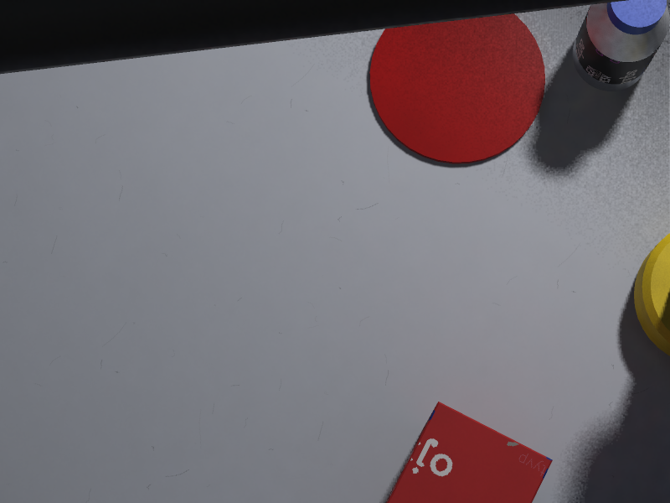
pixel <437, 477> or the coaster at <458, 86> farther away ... coaster at <458, 86>
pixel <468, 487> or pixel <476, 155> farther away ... pixel <476, 155>
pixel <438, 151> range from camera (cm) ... 103
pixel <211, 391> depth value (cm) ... 101
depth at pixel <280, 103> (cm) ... 104
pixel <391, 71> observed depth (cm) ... 104
